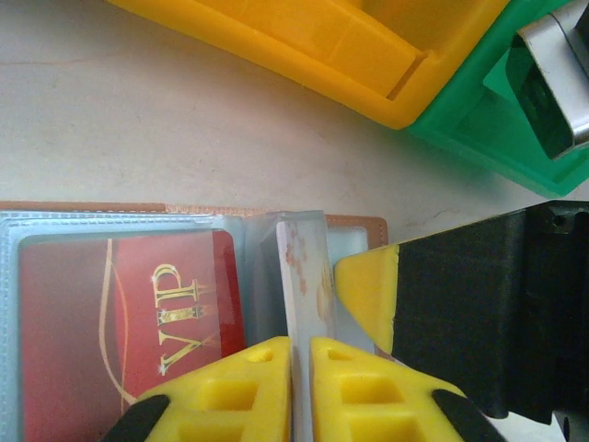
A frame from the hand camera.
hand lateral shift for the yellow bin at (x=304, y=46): right 0.1 centimetres
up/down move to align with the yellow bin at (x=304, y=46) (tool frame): up 7.2 centimetres
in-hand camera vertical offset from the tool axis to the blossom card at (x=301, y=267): up 1.2 centimetres
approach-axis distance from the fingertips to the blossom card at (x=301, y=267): 2.2 centimetres
